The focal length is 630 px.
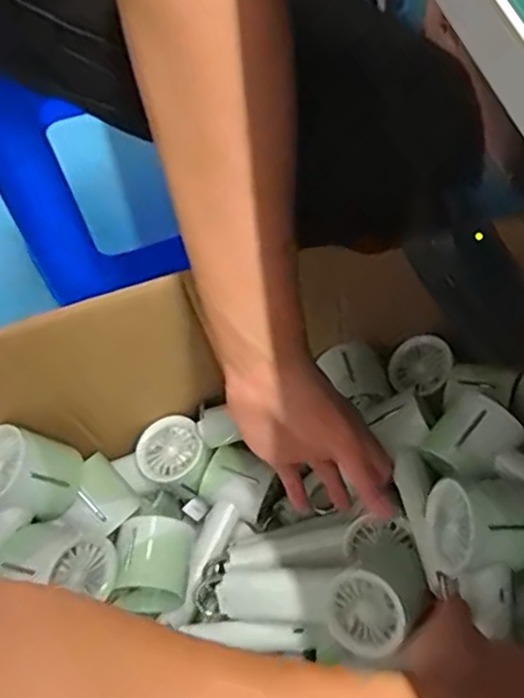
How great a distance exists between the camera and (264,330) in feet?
1.267

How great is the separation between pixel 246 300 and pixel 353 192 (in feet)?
0.386

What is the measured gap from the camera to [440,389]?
0.560 metres

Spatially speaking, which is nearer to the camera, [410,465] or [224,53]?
[224,53]

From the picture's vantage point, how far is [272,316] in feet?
1.267

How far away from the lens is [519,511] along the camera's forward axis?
39.5 cm

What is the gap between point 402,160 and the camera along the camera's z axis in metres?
0.406

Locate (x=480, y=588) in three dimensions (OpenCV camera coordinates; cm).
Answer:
(14.7, 16.1, 39.6)

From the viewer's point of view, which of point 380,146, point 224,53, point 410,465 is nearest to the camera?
point 224,53

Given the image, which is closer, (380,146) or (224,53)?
(224,53)

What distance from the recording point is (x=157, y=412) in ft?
1.979

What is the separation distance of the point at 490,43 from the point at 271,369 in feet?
0.891

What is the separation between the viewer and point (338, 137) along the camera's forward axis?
0.414 meters

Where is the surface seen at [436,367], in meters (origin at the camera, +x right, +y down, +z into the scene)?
(0.169, 0.018, 0.580)

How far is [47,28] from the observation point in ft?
1.386

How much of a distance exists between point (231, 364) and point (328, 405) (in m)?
0.066

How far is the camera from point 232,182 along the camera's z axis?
1.149 ft

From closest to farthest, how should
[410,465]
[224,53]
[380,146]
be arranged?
1. [224,53]
2. [380,146]
3. [410,465]

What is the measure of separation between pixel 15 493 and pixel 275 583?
0.689 feet

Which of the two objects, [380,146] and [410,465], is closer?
[380,146]

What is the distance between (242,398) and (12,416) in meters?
0.225

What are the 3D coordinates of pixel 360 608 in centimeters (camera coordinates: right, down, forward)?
(7.3, 18.8, 44.1)

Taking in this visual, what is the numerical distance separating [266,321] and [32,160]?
410 millimetres
